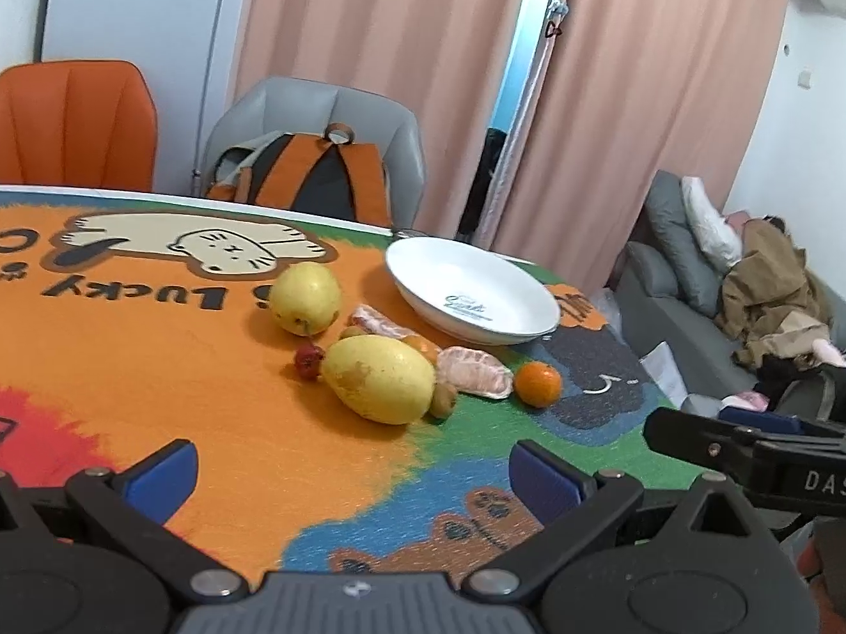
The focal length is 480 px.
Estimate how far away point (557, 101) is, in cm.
156.5
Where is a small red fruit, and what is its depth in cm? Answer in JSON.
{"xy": [308, 358], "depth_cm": 36.1}
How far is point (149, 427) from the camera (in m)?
0.290
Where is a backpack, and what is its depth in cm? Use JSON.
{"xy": [287, 170], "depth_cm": 86.8}
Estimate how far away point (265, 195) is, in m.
0.840
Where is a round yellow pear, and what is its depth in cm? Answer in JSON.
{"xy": [304, 298], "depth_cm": 38.1}
